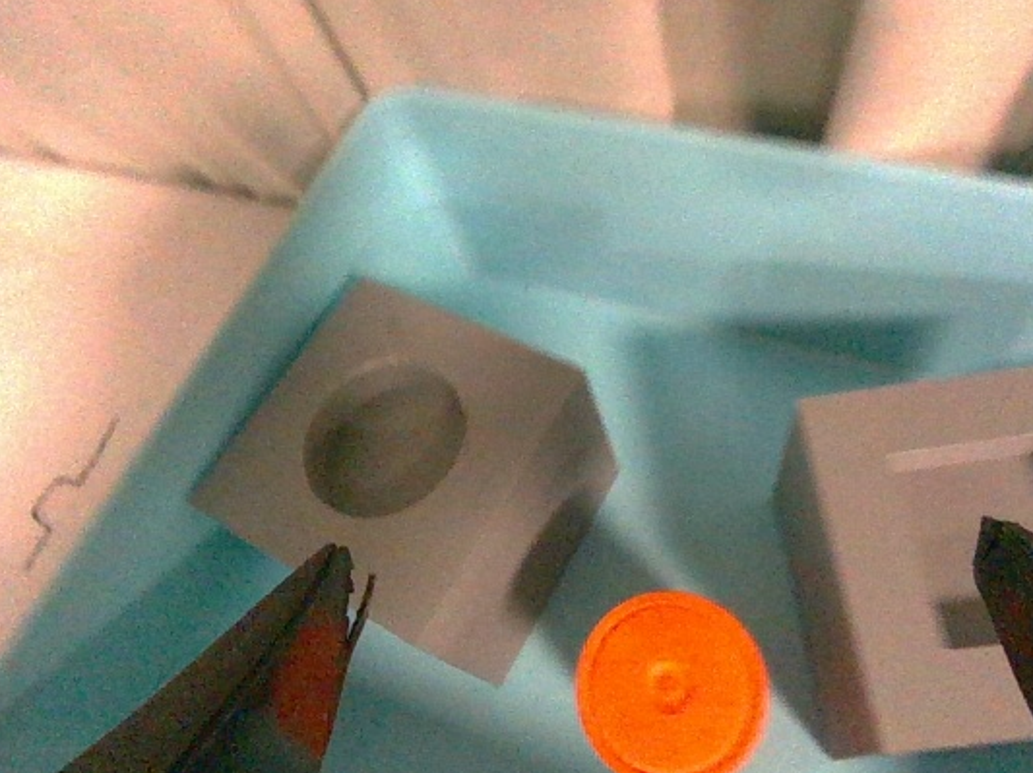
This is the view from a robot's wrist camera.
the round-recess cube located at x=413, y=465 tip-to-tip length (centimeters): 11
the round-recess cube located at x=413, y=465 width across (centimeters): 8
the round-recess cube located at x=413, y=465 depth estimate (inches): 9
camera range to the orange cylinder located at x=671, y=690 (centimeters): 18
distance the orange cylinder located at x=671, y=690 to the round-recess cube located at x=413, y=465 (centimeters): 10
